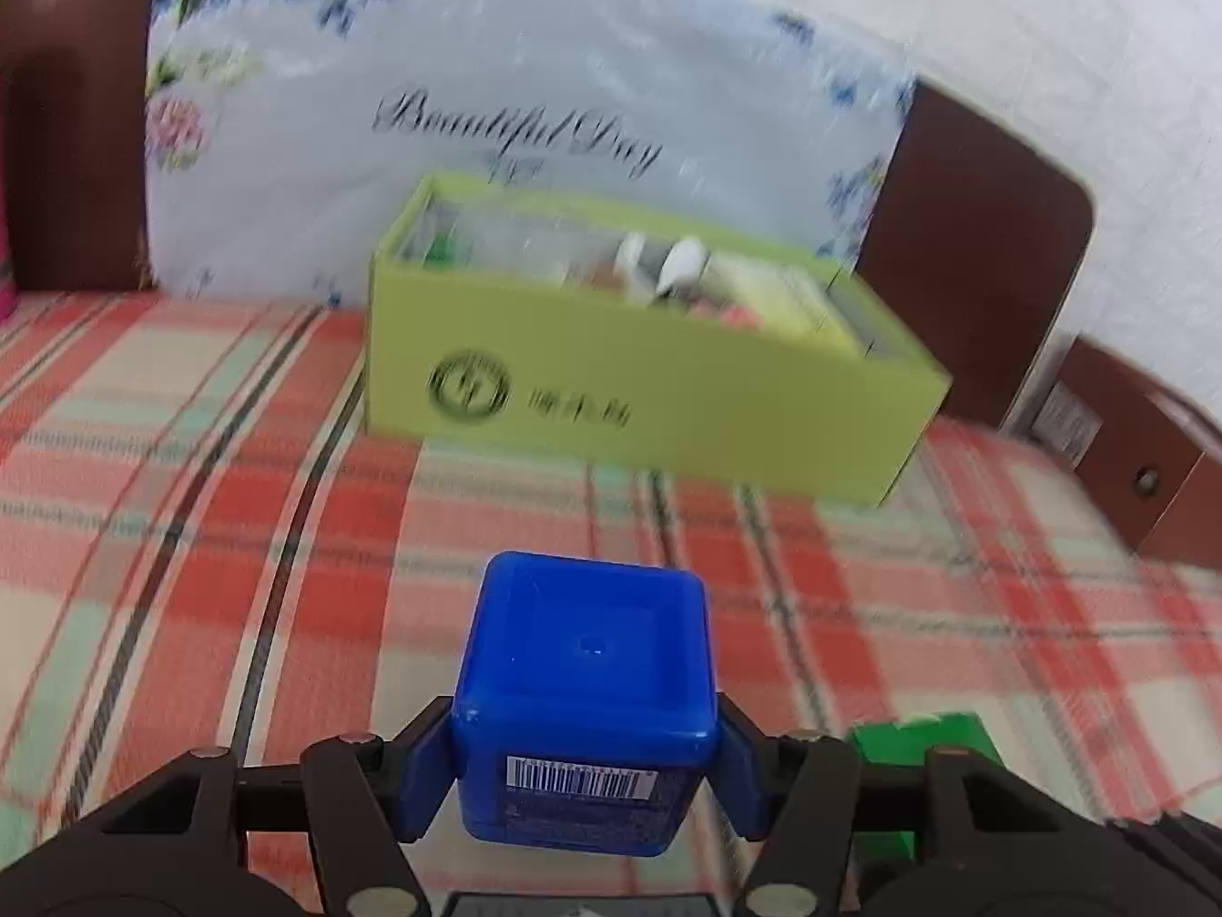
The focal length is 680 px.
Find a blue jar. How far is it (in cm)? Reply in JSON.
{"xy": [583, 699], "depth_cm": 12.5}
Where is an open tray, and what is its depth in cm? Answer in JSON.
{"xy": [642, 402], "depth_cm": 30.4}
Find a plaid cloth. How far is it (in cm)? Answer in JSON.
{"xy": [135, 519], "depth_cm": 23.7}
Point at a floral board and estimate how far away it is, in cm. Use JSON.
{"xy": [535, 106], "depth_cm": 34.1}
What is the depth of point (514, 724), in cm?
12.1
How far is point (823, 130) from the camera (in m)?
0.357
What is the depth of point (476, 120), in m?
0.344
